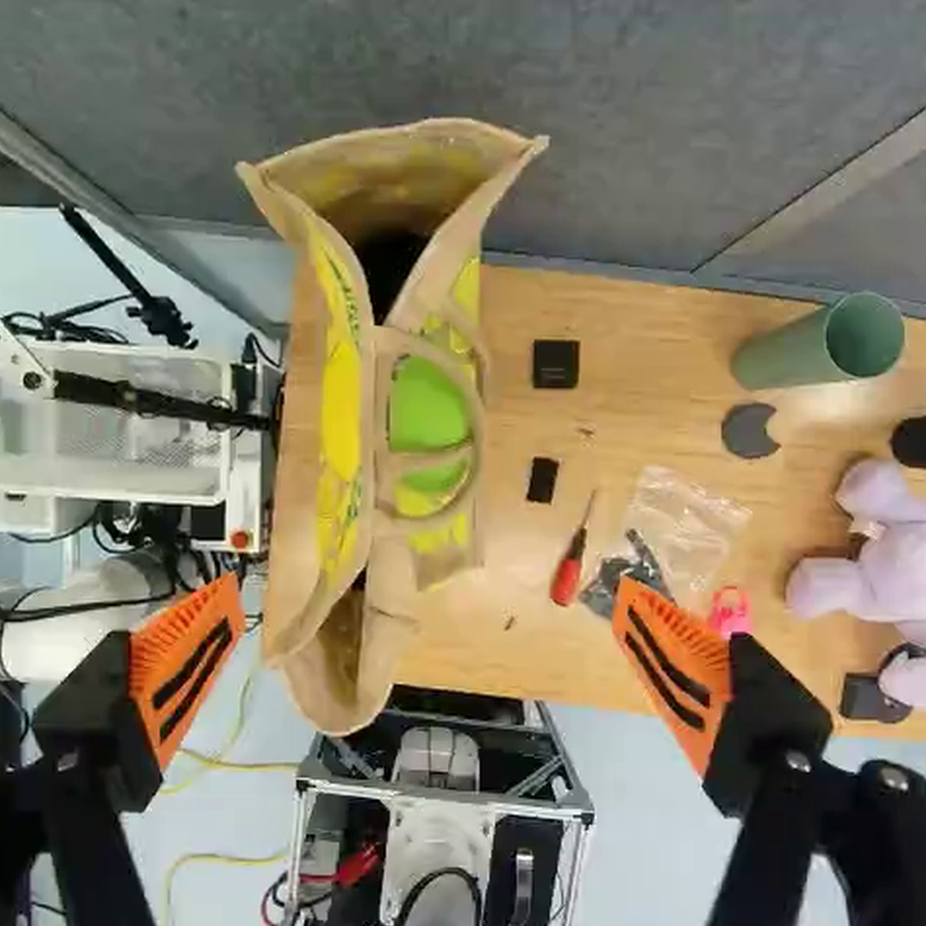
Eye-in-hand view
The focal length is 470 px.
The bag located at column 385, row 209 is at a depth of 46.8 centimetres.
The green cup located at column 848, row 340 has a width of 7.1 centimetres.
